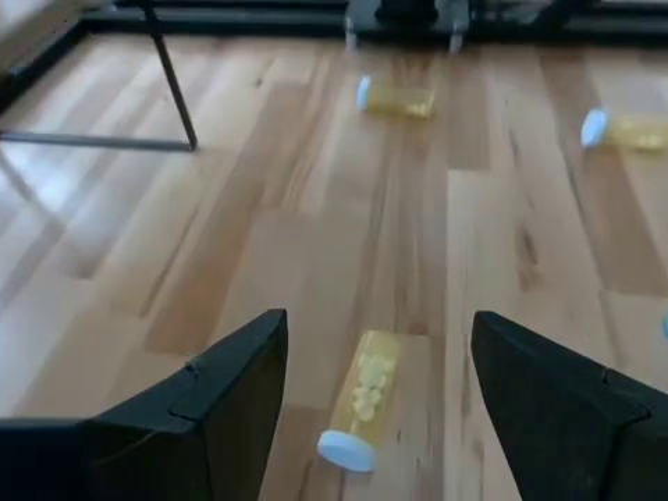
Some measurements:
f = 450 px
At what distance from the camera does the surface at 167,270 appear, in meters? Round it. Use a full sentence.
In camera coordinates, the surface at 167,270 has a depth of 0.29 m.
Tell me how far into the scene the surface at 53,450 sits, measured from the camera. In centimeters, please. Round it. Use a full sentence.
Measured from the camera, the surface at 53,450 is 3 cm away.
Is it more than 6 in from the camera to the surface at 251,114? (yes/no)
yes
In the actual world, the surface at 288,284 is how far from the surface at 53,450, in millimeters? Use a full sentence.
distance from the surface at 288,284 to the surface at 53,450 is roughly 243 mm
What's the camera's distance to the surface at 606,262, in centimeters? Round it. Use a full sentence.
The distance between the lens and the surface at 606,262 is 27 cm.
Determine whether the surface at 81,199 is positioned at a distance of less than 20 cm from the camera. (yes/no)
no
